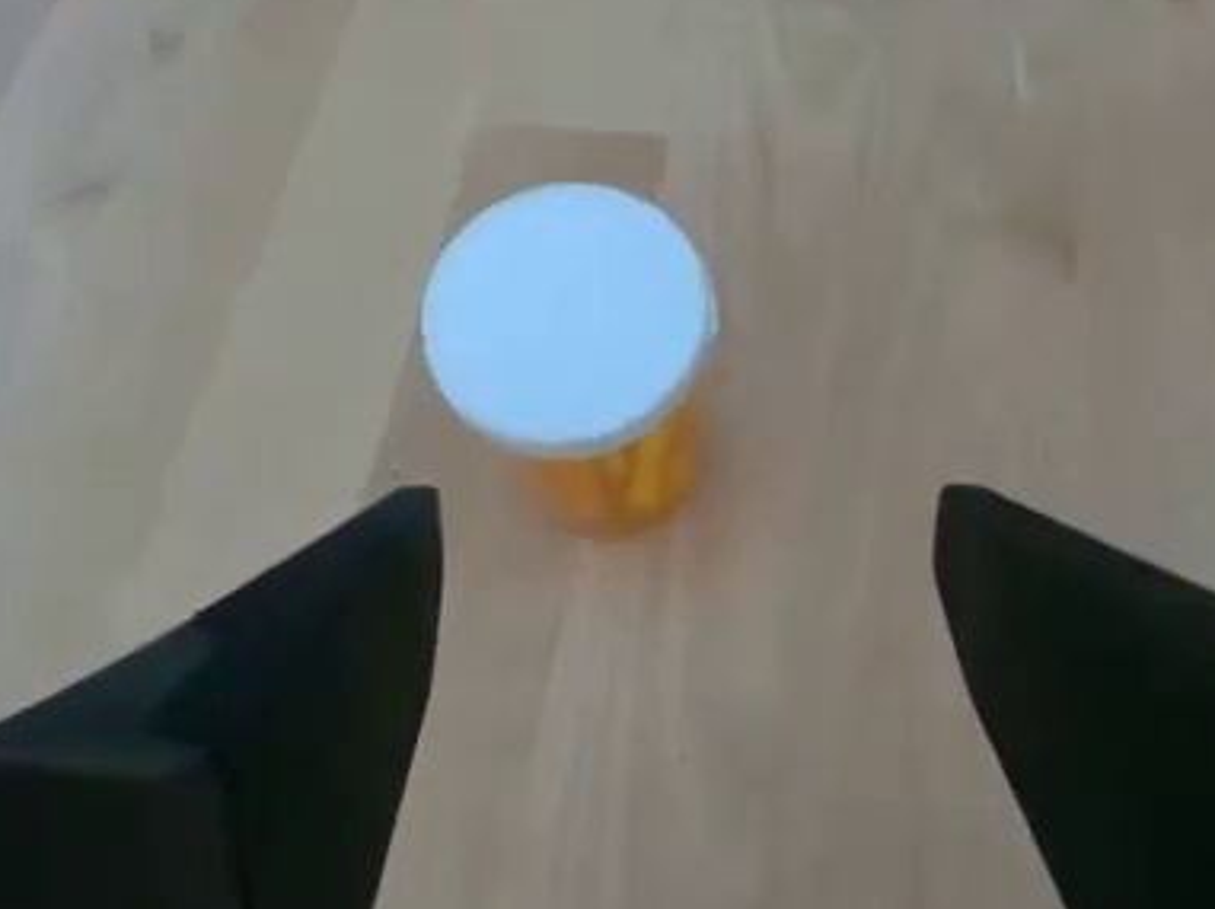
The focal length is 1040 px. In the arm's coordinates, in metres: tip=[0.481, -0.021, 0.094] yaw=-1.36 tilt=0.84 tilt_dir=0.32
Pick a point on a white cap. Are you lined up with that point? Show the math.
White cap: pixel (569, 298)
Going straight down, the gripper lands at: (717, 695)
Gap right in the picture: about -0.018 m
Gap up in the picture: about 0.048 m
Picture right, in the arm's axes = (cos(yaw), sin(yaw)) = (cos(-1.36), sin(-1.36)) = (0.209, -0.978)
Picture up, in the arm's axes = (-sin(yaw), cos(yaw)) = (0.978, 0.209)
Move = gap right * picture right + gap up * picture up = -0.018 * (0.209, -0.978) + 0.048 * (0.978, 0.209) = (0.043, 0.028) m
Goal = tip + move = (0.481, -0.021) + (0.043, 0.028) = (0.524, 0.007) m
Length of the move = sqrt(0.043^2 + 0.028^2) = 0.051 m
Lined up (within 0.02 m)? 0.051 >= 0.02, so no
